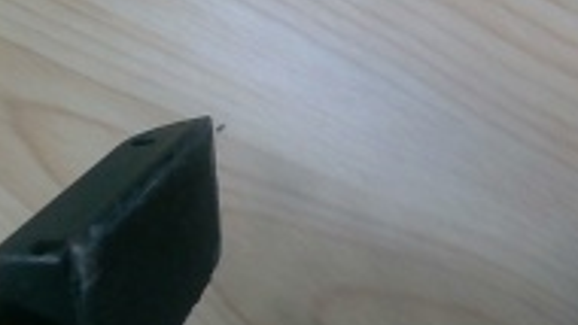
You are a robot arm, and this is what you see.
Please determine whether the spot at pixel 396,4 is closer to the camera than the spot at pixel 311,238.
Answer:
Nope
Please determine whether the spot at pixel 287,244 is closer to the camera than the spot at pixel 162,283.
Answer:
Nope
Please determine whether the spot at pixel 153,135 is closer to the camera than the spot at pixel 543,50.
Answer:
Yep
Need depth of the spot at pixel 381,110 from the camera. [m]
Answer:
0.134 metres
